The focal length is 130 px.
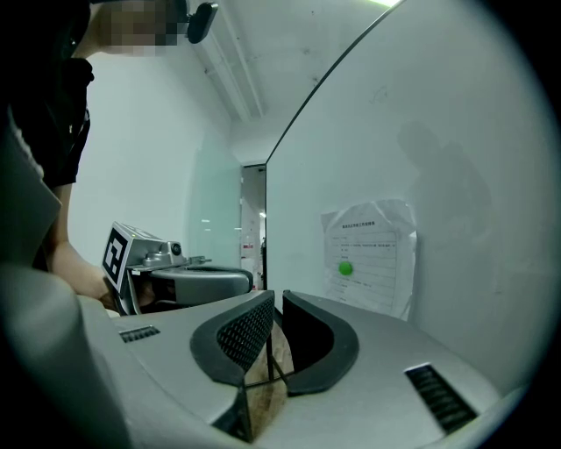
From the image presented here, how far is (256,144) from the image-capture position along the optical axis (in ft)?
6.28

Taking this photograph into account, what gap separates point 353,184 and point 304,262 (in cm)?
26.5

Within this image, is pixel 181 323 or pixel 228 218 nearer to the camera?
pixel 181 323

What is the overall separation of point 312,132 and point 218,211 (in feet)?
4.13

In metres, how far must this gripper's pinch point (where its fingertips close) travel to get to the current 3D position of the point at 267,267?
0.66

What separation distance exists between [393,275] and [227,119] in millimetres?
2802

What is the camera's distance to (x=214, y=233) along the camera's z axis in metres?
1.25

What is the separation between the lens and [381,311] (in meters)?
0.17

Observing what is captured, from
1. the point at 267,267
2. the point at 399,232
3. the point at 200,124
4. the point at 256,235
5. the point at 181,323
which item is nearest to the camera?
the point at 181,323

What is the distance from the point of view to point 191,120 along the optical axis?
111.8cm

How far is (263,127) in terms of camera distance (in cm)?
196.7

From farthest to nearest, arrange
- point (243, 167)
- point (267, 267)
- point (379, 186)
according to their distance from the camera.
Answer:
1. point (243, 167)
2. point (267, 267)
3. point (379, 186)

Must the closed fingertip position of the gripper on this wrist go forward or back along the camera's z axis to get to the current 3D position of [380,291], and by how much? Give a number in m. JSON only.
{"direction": "forward", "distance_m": 0.074}

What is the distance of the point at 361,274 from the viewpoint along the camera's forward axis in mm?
221

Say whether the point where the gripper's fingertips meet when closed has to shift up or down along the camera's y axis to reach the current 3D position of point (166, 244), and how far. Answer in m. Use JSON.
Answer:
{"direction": "up", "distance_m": 0.026}

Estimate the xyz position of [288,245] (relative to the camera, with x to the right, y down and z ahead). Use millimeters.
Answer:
(30, 88, 509)

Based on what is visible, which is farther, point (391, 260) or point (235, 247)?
point (235, 247)

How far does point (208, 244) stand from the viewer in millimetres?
1149

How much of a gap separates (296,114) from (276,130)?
179.3cm

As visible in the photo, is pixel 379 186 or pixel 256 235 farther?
pixel 256 235

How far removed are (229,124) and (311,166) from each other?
2.45 metres

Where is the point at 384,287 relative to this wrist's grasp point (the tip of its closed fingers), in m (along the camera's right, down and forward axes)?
(0.180, 0.054, 0.070)

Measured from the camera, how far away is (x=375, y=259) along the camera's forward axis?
0.20 m

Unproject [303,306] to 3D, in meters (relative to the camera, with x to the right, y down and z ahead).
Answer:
(0.015, 0.054, 0.077)

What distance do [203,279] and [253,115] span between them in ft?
9.37

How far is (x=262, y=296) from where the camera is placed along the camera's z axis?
9.5 centimetres

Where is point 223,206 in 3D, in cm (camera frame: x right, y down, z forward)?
(-66.2, -19.4, 146.1)
